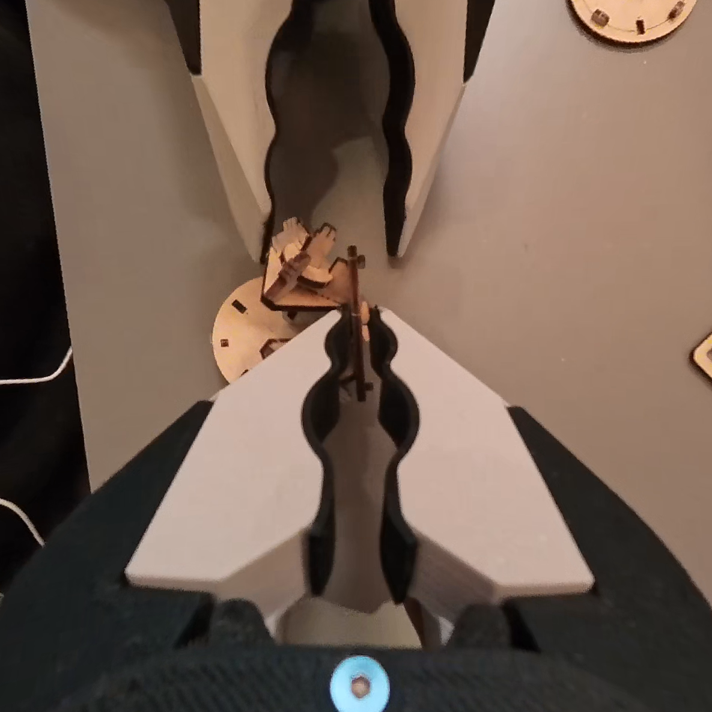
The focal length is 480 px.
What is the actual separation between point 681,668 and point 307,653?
4.3 centimetres

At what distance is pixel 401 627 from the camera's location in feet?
0.648

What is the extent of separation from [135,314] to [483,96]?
17.7 cm

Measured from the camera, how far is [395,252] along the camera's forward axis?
193 mm

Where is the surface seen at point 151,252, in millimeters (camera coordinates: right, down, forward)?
(-89, -45, 212)

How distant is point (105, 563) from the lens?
0.066 meters

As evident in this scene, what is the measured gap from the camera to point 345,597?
0.199 metres

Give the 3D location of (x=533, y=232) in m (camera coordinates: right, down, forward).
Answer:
(0.074, -0.052, 0.201)

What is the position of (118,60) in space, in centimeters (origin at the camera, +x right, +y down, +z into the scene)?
(-10.6, -13.2, 21.6)

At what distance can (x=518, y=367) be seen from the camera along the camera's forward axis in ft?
0.654

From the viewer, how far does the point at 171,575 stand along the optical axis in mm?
65

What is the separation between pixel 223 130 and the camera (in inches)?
5.69

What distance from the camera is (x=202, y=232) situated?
211 mm

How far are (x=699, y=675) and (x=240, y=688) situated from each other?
51 millimetres

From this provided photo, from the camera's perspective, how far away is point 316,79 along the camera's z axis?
0.210 meters
